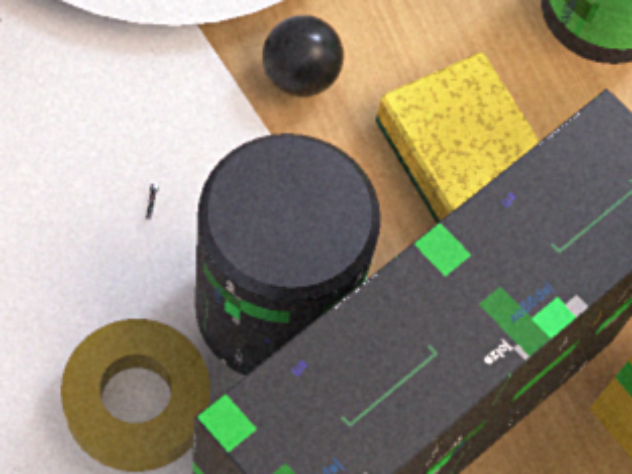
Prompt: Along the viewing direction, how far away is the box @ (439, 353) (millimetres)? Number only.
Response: 557

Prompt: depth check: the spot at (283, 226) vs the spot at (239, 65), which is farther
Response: spot at (239, 65)

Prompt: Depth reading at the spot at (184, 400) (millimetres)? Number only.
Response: 688

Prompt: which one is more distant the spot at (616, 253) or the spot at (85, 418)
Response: spot at (85, 418)

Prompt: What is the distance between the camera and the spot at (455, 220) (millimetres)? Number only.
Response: 578

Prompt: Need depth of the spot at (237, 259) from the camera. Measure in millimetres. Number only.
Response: 619

